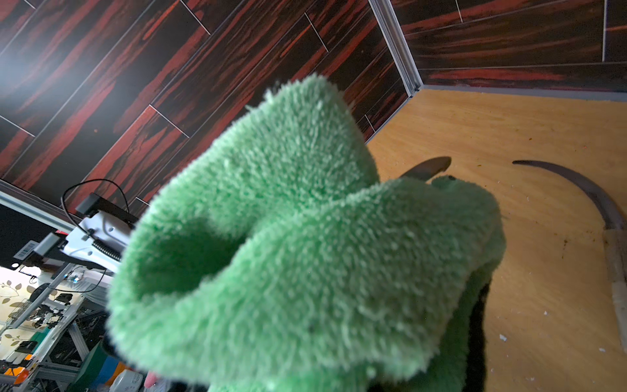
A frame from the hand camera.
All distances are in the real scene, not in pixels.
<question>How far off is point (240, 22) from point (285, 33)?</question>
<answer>Around 11.7 centimetres.</answer>
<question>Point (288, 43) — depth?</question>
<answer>It's roughly 60.8 centimetres from the lens.</answer>
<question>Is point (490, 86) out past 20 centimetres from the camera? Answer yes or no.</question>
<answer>Yes.</answer>
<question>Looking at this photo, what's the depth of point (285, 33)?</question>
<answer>Maybe 59.6 centimetres.</answer>
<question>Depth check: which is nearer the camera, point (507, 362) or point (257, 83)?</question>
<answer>Point (507, 362).</answer>
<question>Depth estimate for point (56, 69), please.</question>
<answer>Looks like 47.6 centimetres.</answer>
